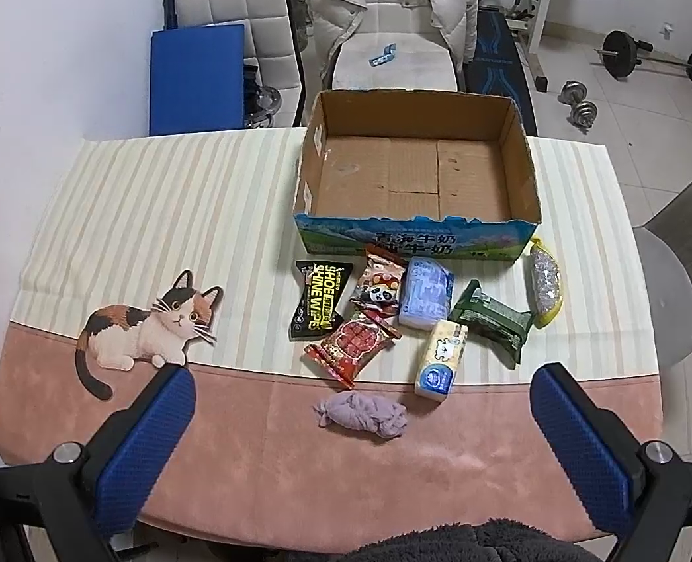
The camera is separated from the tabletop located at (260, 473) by 49.8 cm.
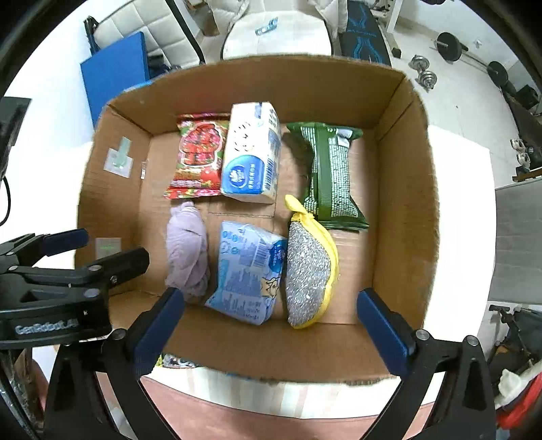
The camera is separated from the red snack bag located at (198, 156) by 20.8 cm.
